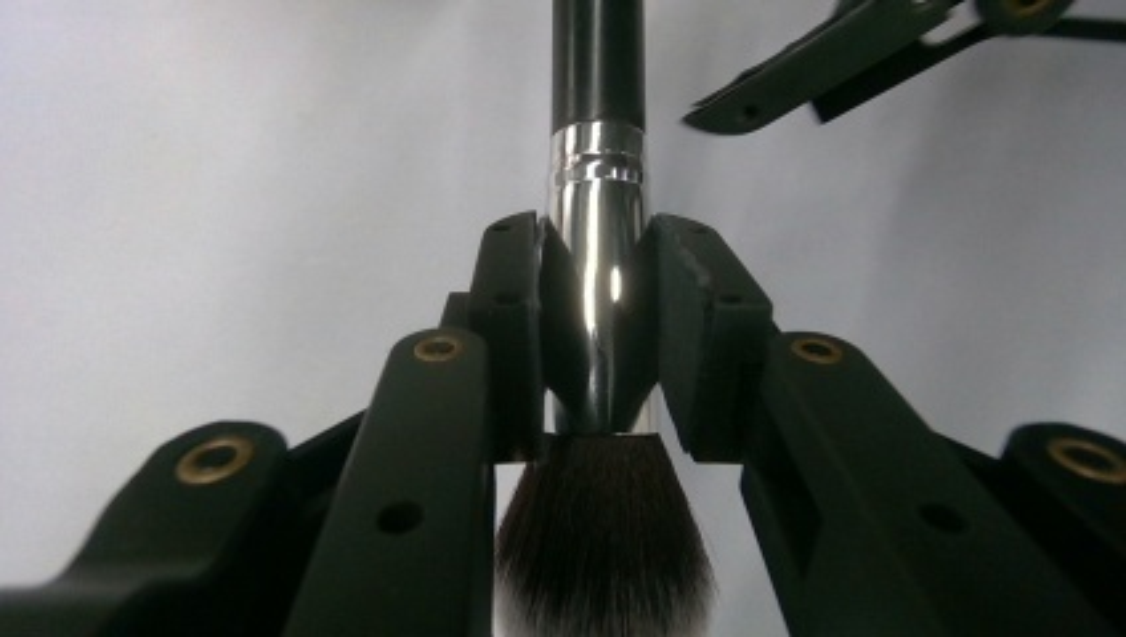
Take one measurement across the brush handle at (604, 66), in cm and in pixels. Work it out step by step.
Actual size ~ 1.4 cm
Opposite edges: (553, 66), (641, 66)
Apparent size = 641 - 553 = 88 px
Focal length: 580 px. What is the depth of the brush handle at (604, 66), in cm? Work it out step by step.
Depth = focal length * actual size / apparent size = 580 * 1.4 / 88 = 9.2 cm
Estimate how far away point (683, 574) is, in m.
0.075
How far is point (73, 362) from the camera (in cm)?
18.8
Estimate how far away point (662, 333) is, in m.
0.088
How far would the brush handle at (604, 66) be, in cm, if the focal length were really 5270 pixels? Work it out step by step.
Depth = focal length * actual size / apparent size = 5270 * 1.4 / 88 = 83.8 cm
